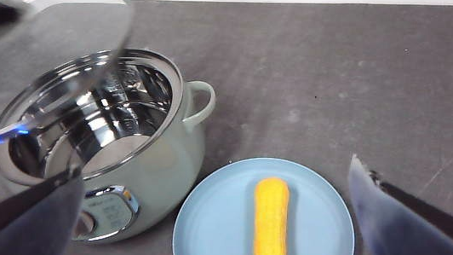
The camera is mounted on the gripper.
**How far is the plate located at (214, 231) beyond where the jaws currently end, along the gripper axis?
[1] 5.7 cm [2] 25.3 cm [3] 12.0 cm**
2

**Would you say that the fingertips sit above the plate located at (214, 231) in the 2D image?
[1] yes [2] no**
1

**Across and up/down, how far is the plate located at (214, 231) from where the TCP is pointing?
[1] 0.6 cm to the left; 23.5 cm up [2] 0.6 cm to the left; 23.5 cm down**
2

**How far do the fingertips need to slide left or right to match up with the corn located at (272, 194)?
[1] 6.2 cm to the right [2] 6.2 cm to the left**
1

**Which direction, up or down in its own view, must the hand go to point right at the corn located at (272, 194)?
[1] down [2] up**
1

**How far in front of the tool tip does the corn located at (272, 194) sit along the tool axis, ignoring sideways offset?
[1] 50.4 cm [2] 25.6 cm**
2

